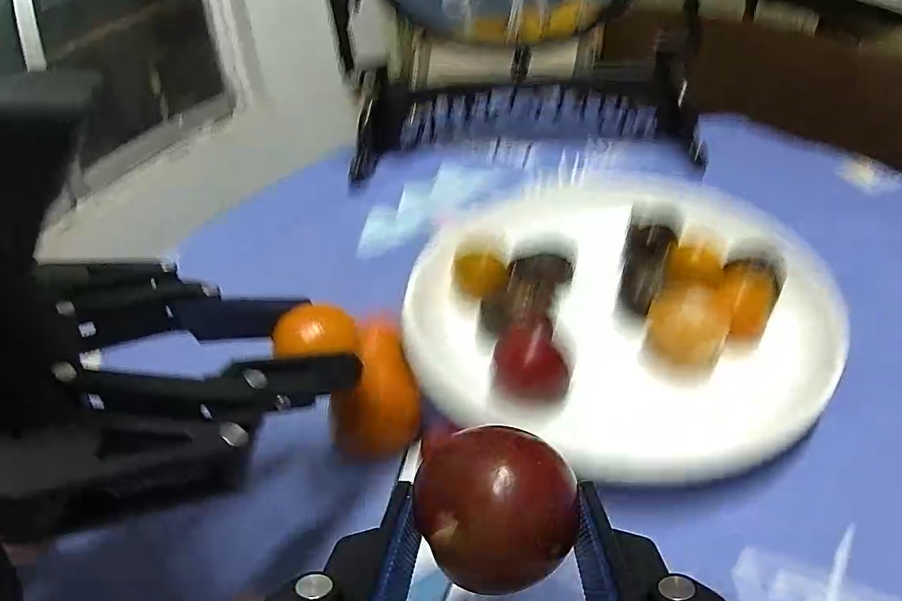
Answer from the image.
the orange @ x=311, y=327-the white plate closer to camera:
orange
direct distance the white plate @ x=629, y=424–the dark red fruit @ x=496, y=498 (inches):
5.6
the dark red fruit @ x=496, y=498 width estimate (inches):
1.4
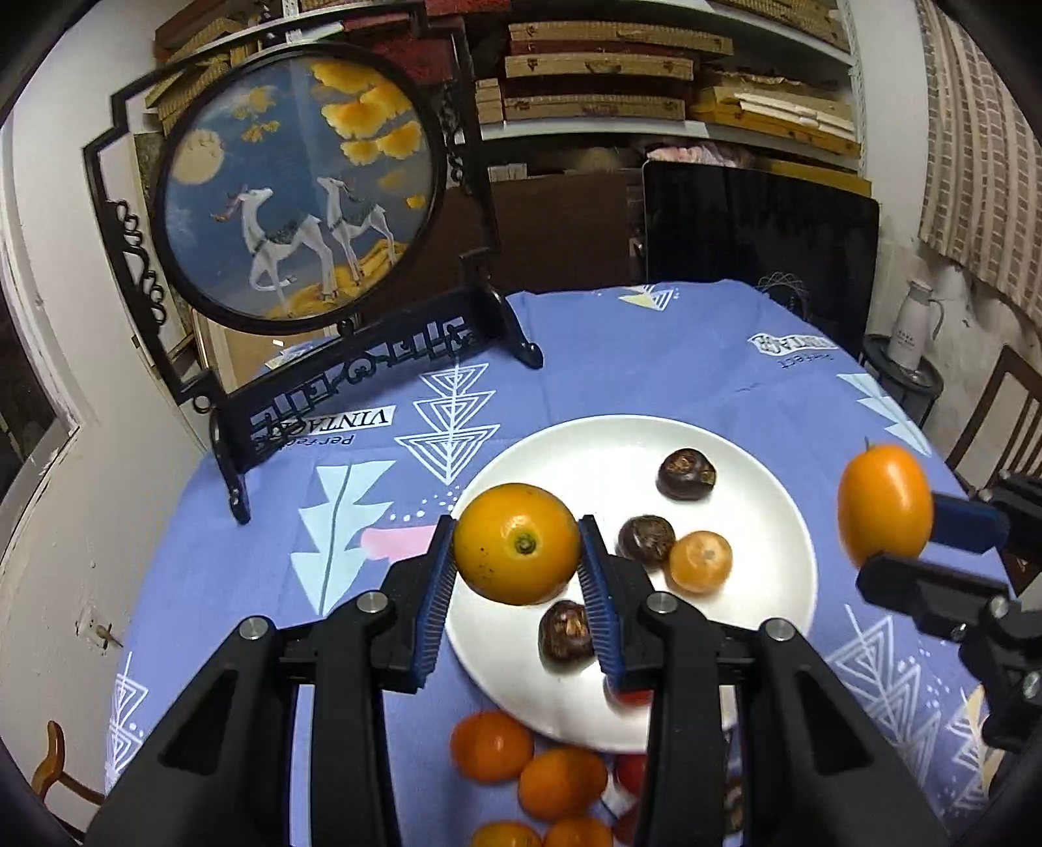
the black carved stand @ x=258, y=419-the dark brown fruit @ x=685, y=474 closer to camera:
dark brown fruit
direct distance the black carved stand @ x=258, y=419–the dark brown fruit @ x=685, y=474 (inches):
16.7
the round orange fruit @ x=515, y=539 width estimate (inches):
1.3
